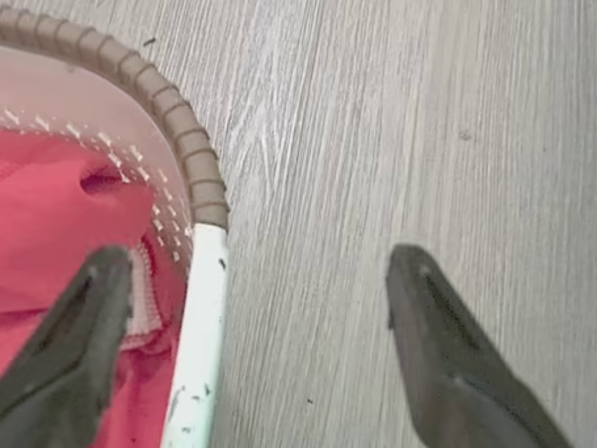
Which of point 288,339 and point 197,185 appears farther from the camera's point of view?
point 288,339

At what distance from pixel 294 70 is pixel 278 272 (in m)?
0.111

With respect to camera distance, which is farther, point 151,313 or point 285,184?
point 285,184

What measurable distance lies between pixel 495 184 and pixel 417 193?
39 millimetres

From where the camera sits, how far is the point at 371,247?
325 mm

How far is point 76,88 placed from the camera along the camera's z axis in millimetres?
207

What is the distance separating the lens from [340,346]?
0.313m

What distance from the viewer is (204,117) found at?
343 millimetres

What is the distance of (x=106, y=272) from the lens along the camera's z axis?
3.98 inches

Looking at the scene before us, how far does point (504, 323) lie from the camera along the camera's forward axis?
31.6 centimetres

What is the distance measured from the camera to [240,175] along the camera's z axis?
0.334 m

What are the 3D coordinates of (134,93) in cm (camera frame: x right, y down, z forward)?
(-5.1, -4.0, 19.3)

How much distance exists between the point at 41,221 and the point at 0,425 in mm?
153

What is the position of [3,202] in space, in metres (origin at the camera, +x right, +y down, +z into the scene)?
(-0.101, -0.007, 0.214)

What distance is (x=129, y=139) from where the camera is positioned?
0.706ft

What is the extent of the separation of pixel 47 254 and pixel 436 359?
175 mm

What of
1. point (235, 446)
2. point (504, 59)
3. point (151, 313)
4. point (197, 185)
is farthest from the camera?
point (504, 59)

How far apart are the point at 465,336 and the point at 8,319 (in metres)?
0.207

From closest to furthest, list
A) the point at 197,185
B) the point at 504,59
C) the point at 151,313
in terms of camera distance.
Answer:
the point at 197,185, the point at 151,313, the point at 504,59

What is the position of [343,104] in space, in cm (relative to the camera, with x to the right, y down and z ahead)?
(2.3, -6.4, 34.4)

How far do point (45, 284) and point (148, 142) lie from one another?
68 millimetres

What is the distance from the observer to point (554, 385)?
0.309 m

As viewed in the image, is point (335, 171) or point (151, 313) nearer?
point (151, 313)
